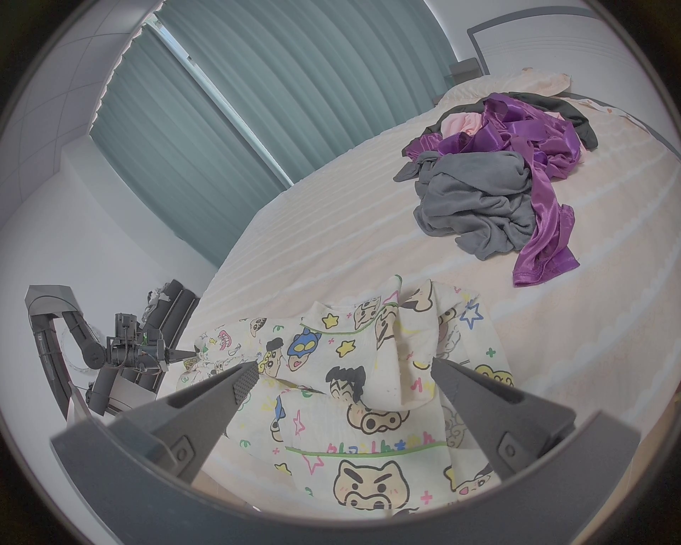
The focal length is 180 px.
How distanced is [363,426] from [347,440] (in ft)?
0.053

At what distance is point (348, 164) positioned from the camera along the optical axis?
76.7 cm

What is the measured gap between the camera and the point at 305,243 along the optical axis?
43.9 cm

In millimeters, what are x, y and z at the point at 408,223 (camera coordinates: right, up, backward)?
(111, 80, -282)

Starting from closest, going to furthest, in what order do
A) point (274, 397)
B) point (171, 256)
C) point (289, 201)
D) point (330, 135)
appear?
point (274, 397) → point (289, 201) → point (330, 135) → point (171, 256)

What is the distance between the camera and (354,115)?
1156mm

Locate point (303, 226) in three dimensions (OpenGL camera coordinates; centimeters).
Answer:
(-11.1, 14.0, -53.2)

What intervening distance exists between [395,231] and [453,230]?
0.095 m

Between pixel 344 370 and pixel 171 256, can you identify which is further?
pixel 171 256

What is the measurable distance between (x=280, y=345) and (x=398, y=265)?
20.1 cm

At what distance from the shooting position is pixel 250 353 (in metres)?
0.276

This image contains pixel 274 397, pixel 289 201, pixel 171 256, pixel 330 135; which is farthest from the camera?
pixel 171 256

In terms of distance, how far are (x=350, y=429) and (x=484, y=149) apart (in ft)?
1.147

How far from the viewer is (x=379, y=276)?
24.5 centimetres

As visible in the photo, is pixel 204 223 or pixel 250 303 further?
pixel 204 223

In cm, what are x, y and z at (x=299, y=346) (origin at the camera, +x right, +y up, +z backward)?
(-5.0, -8.9, -21.2)

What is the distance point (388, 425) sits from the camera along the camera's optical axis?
10.7 cm

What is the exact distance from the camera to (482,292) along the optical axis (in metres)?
0.156

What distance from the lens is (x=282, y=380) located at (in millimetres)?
191

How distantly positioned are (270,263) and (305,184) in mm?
705

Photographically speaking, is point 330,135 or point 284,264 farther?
point 330,135

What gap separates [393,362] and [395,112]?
172.8 centimetres

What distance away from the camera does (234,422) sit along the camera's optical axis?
0.581ft
